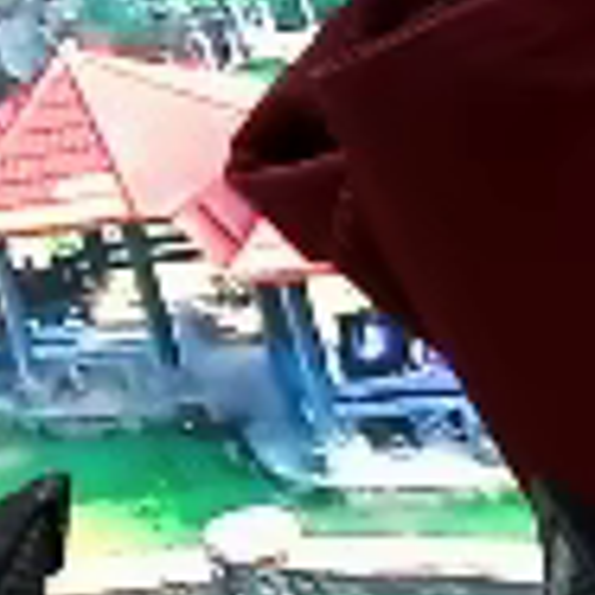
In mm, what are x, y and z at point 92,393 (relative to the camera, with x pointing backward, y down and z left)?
(-532, 35, 75)

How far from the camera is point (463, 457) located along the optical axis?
507 millimetres

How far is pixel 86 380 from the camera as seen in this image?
0.532 metres

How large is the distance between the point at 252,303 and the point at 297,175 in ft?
0.274

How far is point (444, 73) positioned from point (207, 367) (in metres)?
0.163

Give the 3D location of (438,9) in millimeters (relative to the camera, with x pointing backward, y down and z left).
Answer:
(-418, -81, -40)

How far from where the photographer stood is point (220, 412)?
52.3cm

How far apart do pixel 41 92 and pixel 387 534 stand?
204mm

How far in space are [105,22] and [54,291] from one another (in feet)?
0.328

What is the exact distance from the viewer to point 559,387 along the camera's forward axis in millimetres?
432

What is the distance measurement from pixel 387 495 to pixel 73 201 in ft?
0.512

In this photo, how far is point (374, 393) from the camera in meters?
0.513

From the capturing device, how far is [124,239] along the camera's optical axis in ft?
1.745

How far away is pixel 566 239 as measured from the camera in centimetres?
41.9

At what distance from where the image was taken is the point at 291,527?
0.519m

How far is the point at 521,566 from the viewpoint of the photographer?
19.91 inches

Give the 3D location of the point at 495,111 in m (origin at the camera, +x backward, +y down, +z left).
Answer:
(-0.410, -0.051, -0.055)

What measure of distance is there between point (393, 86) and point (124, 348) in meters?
0.170
